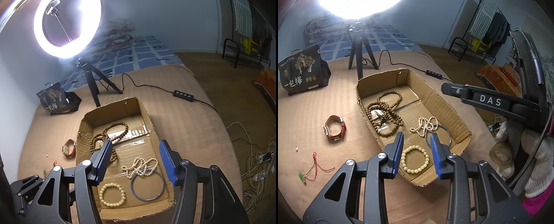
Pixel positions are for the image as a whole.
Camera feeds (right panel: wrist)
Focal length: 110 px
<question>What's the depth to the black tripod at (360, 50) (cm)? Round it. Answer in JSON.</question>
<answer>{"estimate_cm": 24}</answer>
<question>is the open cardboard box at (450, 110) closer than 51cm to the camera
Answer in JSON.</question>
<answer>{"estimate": true}</answer>
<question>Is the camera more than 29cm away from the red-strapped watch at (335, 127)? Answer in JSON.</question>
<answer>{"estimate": false}</answer>
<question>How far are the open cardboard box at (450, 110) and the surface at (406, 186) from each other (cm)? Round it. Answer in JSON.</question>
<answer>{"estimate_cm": 20}</answer>
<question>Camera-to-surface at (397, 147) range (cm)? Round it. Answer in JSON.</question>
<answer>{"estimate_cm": 9}</answer>
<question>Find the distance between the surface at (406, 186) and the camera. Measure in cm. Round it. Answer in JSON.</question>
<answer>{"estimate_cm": 17}</answer>
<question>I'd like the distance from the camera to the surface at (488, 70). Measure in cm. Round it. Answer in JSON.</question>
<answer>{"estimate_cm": 122}</answer>
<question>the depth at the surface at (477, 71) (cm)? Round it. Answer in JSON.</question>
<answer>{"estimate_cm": 160}</answer>
